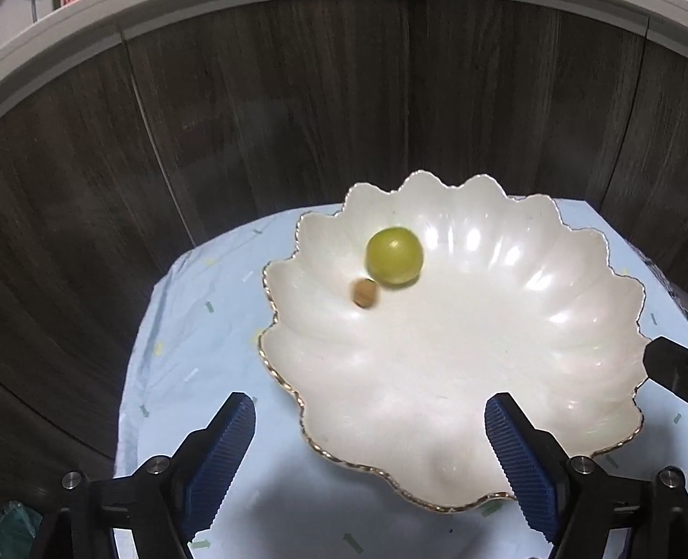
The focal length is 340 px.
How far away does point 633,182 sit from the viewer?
311 mm

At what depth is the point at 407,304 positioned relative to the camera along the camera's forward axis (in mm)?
279

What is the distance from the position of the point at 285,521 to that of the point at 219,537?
0.048 m

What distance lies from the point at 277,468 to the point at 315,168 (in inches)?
17.40

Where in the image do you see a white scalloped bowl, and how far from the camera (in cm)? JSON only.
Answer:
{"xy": [483, 388], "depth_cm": 21.7}

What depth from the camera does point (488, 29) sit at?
357 mm

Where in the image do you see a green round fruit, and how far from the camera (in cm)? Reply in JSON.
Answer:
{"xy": [393, 256], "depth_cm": 26.3}

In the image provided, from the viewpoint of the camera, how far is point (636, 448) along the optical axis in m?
0.158

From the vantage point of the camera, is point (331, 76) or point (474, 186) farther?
point (331, 76)

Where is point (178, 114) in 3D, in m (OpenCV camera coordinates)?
(-0.199, -0.199, 0.333)

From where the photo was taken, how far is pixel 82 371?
15.17 inches

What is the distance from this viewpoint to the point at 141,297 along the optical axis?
1.377 ft

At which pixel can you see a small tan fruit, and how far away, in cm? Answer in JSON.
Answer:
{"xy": [364, 293], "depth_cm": 27.3}

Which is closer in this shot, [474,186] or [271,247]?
[474,186]

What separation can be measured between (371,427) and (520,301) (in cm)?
17.2

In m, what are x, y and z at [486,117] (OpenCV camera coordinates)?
(0.218, -0.260, 0.456)

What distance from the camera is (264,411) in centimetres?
22.6

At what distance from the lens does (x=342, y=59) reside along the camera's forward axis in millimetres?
430

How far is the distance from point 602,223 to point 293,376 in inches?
15.73

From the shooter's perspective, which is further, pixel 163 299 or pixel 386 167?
pixel 386 167
